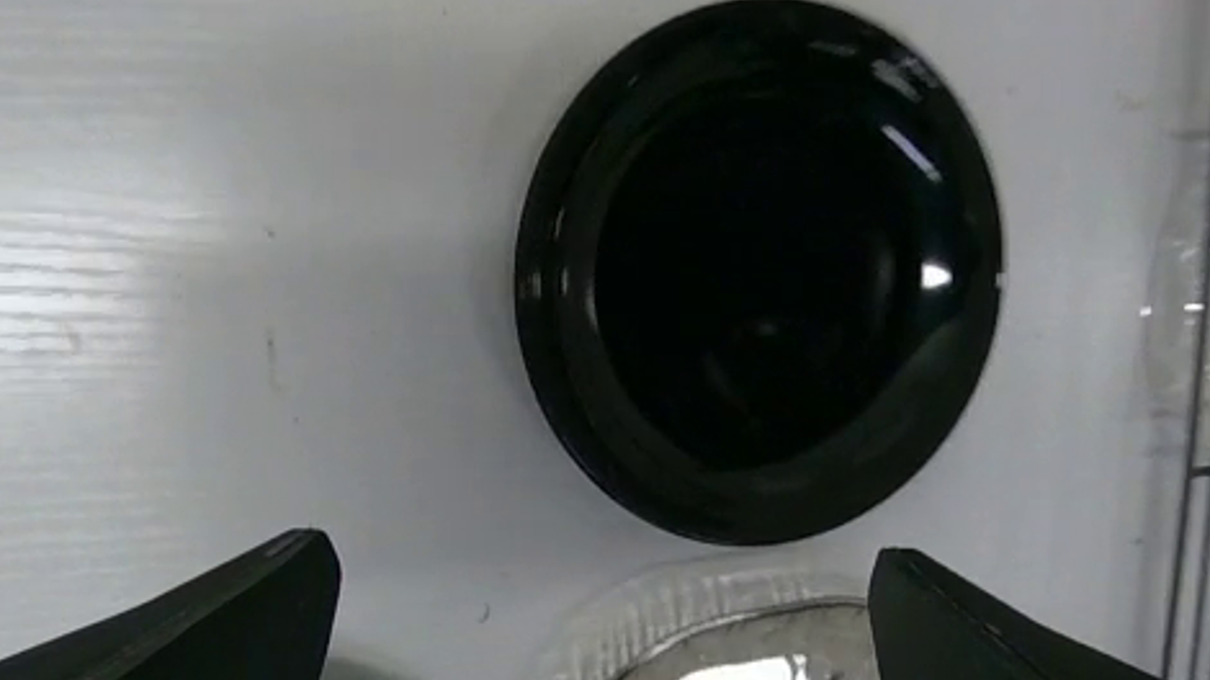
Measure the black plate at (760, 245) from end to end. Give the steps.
True size ≈ 14.7 cm
Endpoints: (758, 1), (758, 542)
Size in the image = 542 − 1 = 541 px
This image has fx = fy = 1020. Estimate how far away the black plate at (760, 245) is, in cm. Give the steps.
Distance = focal length × true size ÷ size in the image = 1020 × 14.7 ÷ 541 = 27.7 cm
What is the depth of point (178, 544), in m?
0.256
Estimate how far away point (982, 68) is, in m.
0.305
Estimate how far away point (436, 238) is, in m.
0.262
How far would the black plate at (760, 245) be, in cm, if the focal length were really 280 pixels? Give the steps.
Distance = focal length × true size ÷ size in the image = 280 × 14.7 ÷ 541 = 7.6 cm
